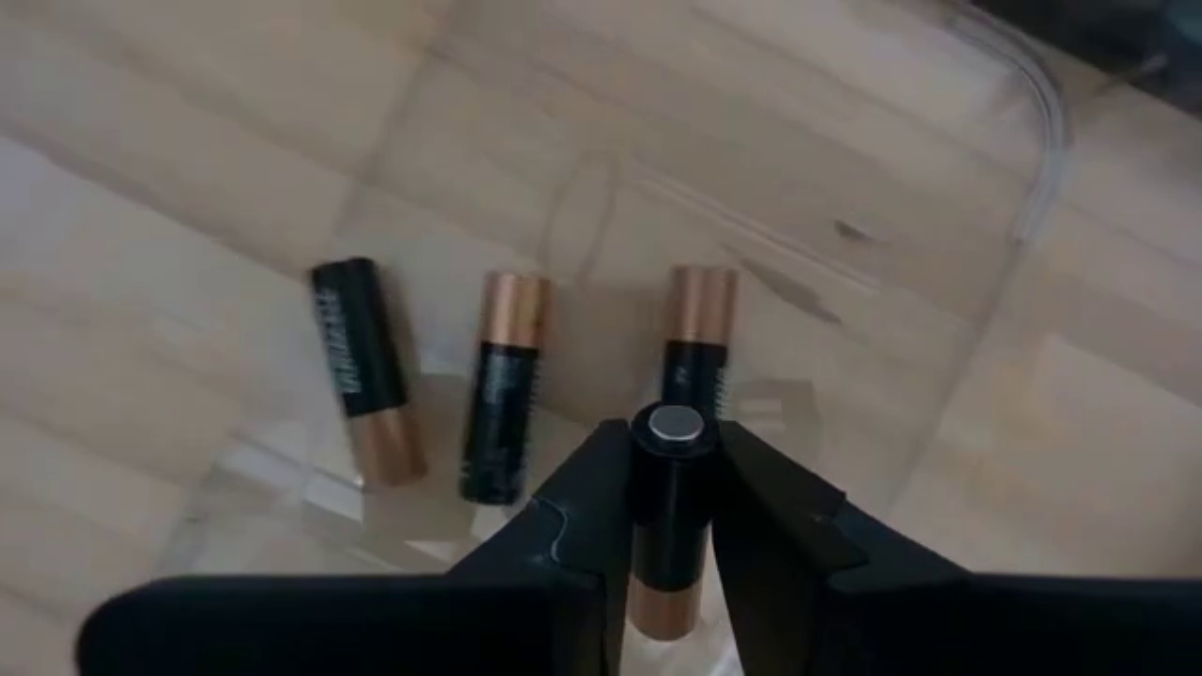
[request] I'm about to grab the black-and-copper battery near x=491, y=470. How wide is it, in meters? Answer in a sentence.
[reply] The breadth of the black-and-copper battery near x=491, y=470 is about 0.013 m.
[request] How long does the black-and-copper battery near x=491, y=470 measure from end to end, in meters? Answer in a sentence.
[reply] The actual length of the black-and-copper battery near x=491, y=470 is close to 0.048 m.
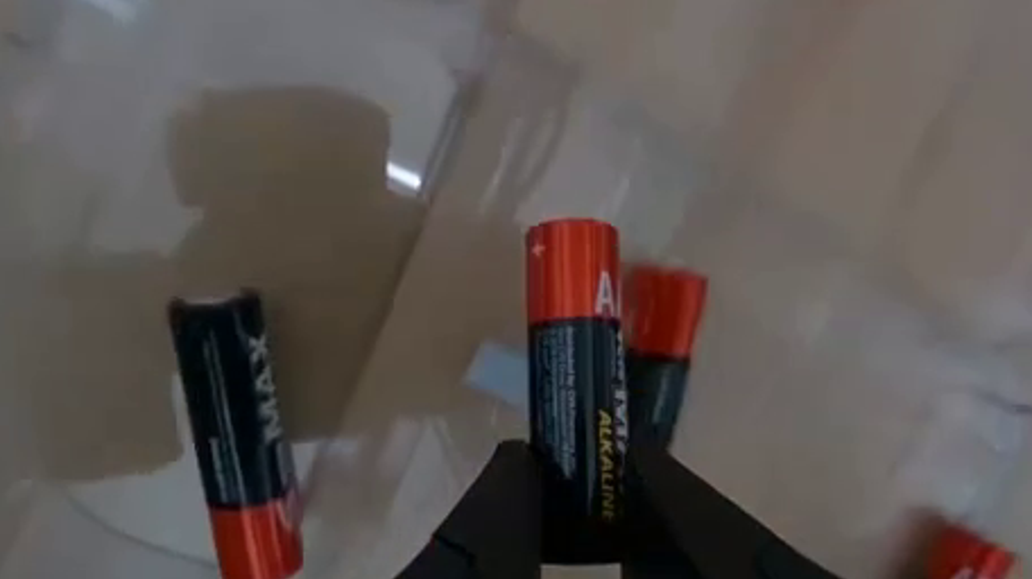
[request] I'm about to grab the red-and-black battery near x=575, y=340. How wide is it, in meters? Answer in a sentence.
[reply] The breadth of the red-and-black battery near x=575, y=340 is about 0.013 m.
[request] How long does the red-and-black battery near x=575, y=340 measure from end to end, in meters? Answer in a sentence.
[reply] The actual length of the red-and-black battery near x=575, y=340 is close to 0.045 m.
